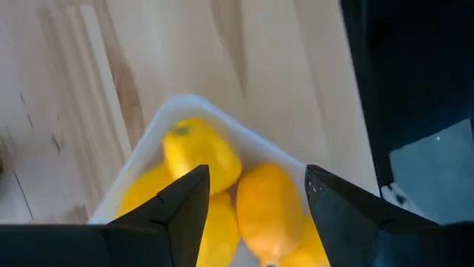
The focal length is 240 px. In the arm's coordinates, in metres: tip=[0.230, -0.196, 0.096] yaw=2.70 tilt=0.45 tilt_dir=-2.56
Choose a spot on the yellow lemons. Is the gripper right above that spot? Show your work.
Yellow lemons: at (200, 155)
Going straight down, the gripper lands at: (233, 166)
Offset right in the picture ≈ -0.023 m
Offset up in the picture ≈ 0.008 m
Picture right, in the arm's axes = (cos(yaw), sin(yaw)) = (cos(2.70), sin(2.70)) = (-0.904, 0.427)
Picture up, in the arm's axes = (-sin(yaw), cos(yaw)) = (-0.427, -0.904)
Move = offset right × picture right + offset up × picture up = -0.023 × (-0.904, 0.427) + 0.008 × (-0.427, -0.904) = (0.017, -0.017) m
Goal = tip + move = (0.230, -0.196) + (0.017, -0.017) = (0.247, -0.213) m
Distance to move = √(0.017² + (-0.017)²) = 0.024 m
Lined up (within 0.02 m)? 0.024 ≥ 0.02, so no
